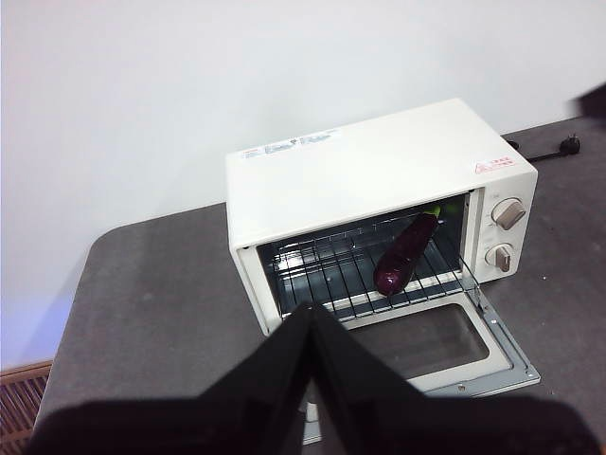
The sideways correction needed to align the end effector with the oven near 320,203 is 1.1 centimeters to the right.
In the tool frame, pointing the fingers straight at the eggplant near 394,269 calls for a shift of 10.2 centimeters to the right and 16.1 centimeters down.
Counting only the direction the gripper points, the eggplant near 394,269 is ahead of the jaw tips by 37.2 centimeters.
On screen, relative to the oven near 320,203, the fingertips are lower.
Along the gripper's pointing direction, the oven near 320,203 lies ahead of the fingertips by 38.0 centimeters.
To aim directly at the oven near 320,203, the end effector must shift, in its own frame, down.
